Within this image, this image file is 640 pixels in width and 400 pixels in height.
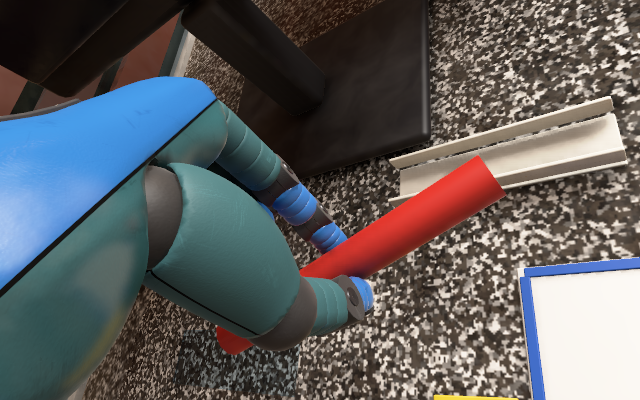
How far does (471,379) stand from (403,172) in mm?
217

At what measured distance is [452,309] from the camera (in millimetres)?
365

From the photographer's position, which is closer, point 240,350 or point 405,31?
point 240,350

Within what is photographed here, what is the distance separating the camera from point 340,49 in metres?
0.604

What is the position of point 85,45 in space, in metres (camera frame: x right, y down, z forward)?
(-0.294, -0.194, 0.516)

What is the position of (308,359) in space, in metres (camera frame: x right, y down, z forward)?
(-0.012, 0.170, 0.439)

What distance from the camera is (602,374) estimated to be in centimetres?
28.0

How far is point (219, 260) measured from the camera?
3.40 inches

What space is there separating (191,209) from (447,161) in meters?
0.381

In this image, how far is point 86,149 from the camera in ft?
0.230

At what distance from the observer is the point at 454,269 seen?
0.378m

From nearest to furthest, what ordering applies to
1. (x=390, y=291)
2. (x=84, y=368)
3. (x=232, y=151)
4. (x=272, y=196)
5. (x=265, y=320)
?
1. (x=84, y=368)
2. (x=265, y=320)
3. (x=232, y=151)
4. (x=272, y=196)
5. (x=390, y=291)

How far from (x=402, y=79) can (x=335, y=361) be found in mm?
331

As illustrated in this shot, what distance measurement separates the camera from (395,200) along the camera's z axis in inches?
16.43

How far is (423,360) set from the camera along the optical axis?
36.3 centimetres

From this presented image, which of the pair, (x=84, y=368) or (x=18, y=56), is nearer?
(x=84, y=368)

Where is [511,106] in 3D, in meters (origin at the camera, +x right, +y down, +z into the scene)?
(0.191, -0.093, 0.409)

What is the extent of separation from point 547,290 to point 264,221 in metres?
0.302

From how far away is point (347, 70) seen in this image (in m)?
0.573

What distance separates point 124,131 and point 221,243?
0.097ft

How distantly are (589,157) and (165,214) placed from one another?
1.112 ft

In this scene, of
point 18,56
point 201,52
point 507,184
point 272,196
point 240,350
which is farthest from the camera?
point 201,52

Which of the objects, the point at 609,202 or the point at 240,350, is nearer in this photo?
the point at 240,350
